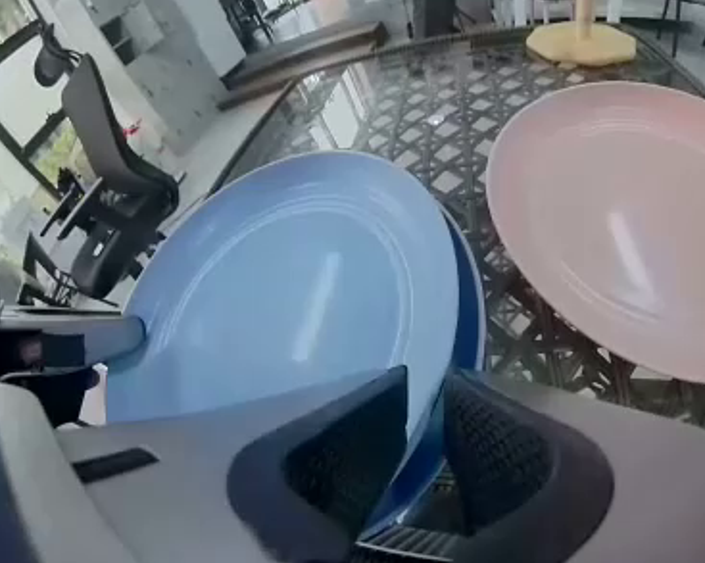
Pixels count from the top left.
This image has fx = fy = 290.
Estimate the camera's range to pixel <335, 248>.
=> 17.3 cm
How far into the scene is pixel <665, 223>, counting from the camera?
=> 11.8 cm
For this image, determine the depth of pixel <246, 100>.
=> 258.5 cm
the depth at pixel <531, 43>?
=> 25.8 cm
